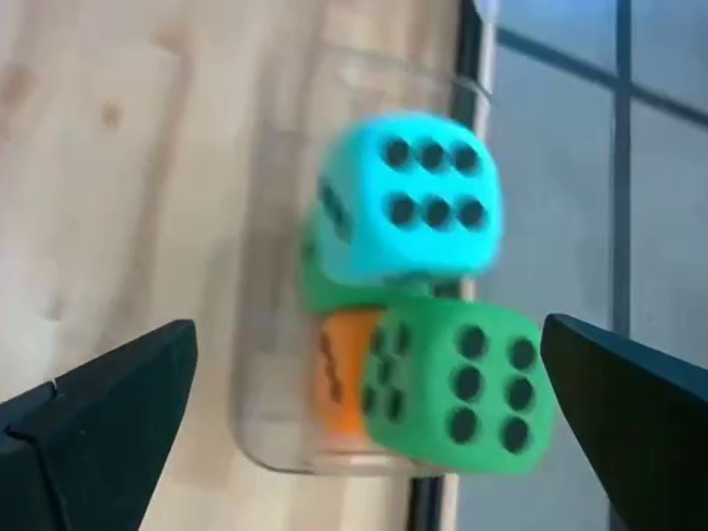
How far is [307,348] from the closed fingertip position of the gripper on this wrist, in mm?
267

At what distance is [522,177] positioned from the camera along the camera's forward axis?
1577mm

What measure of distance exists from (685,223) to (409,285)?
1963 mm

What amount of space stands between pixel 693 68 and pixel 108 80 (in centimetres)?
235.9

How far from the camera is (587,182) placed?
1.68 m

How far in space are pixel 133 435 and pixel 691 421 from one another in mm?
88

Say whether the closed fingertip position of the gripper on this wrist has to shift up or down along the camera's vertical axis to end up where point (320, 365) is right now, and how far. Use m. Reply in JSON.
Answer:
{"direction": "down", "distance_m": 0.054}

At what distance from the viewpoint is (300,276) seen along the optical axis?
37.7cm

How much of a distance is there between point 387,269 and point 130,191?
215mm

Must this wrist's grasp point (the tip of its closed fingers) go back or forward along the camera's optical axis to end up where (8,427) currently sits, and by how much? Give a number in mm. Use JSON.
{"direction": "back", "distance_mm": 50}

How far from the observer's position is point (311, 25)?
1.371 feet

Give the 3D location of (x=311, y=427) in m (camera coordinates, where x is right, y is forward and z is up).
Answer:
(-0.032, 0.361, -0.121)

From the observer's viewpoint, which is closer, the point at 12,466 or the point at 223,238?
the point at 12,466

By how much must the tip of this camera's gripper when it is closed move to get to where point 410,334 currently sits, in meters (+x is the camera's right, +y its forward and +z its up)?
(0.022, 0.129, -0.015)

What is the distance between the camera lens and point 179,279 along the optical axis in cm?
34.5

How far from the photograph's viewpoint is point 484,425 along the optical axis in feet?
0.74

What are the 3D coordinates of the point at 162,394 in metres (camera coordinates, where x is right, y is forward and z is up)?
(-0.036, 0.088, -0.024)

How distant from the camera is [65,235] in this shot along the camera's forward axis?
0.32m

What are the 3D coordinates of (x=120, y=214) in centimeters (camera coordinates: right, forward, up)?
(-16.8, 33.8, 3.7)

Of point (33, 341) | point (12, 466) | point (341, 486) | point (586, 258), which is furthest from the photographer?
point (586, 258)

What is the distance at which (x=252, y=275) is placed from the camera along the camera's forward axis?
36.5 cm

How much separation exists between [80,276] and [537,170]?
1541mm

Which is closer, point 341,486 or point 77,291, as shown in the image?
point 77,291

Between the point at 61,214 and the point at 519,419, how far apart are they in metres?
0.32

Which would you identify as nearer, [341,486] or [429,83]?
[341,486]

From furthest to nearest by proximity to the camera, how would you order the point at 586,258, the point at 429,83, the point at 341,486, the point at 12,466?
1. the point at 586,258
2. the point at 429,83
3. the point at 341,486
4. the point at 12,466

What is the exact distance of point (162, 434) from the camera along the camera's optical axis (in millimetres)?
90
